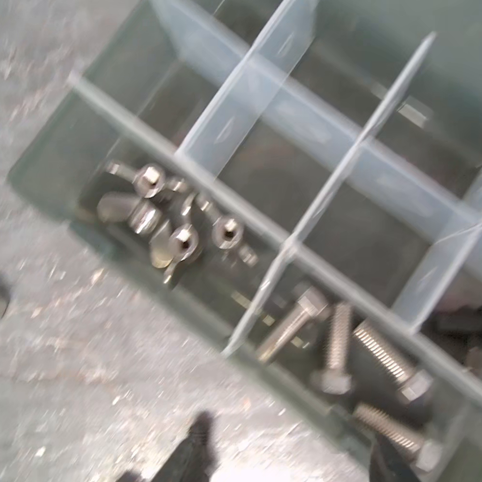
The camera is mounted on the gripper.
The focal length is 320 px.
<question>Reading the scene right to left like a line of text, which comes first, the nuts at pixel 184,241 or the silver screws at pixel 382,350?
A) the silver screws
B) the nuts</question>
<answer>A) the silver screws</answer>
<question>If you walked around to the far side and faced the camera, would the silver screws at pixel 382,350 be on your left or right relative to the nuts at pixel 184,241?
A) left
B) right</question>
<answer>A) left</answer>
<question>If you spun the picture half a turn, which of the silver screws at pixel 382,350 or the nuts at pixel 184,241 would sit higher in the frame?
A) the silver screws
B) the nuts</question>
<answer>A) the silver screws</answer>
